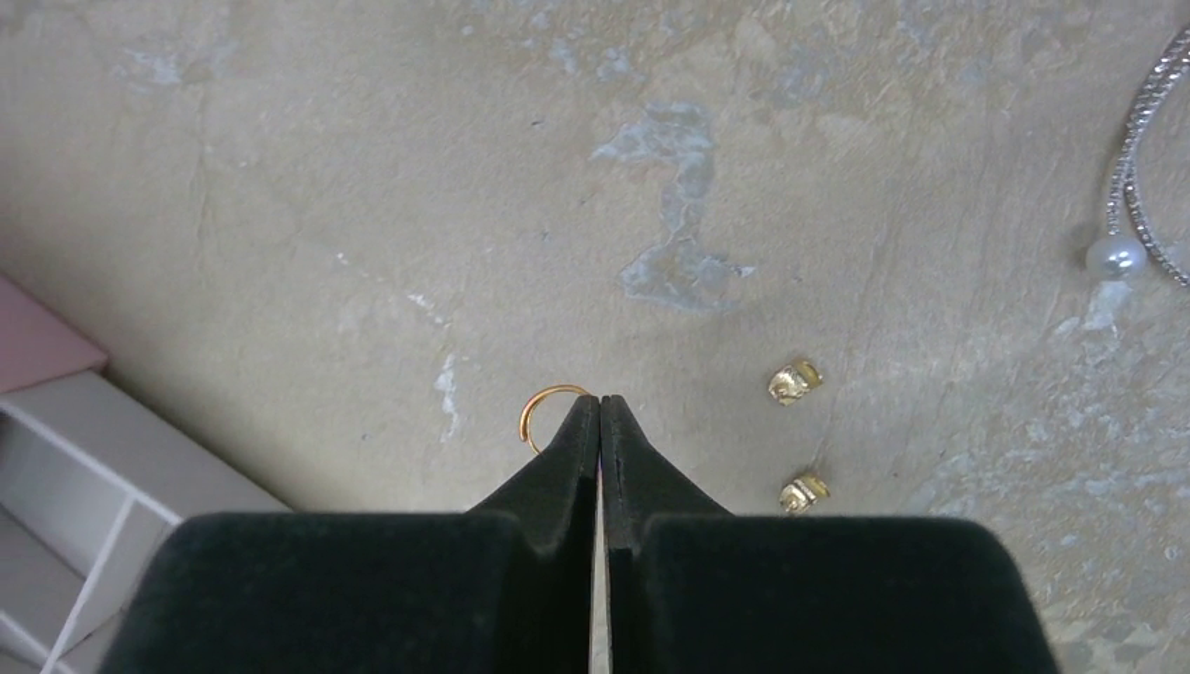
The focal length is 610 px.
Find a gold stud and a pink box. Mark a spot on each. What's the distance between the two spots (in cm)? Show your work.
Gold stud: at (794, 378), depth ≈ 17.5 cm
Pink box: at (47, 351), depth ≈ 19.8 cm
Offset across the image ≈ 23.8 cm
Depth offset = 19.8 - 17.5 = 2.3 cm
Total distance = sqrt(offset across the image^2 + depth offset^2) = sqrt(23.8^2 + 2.3^2) = 23.9 cm
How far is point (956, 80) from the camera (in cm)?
15.1
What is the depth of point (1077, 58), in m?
0.146
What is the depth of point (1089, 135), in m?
0.150
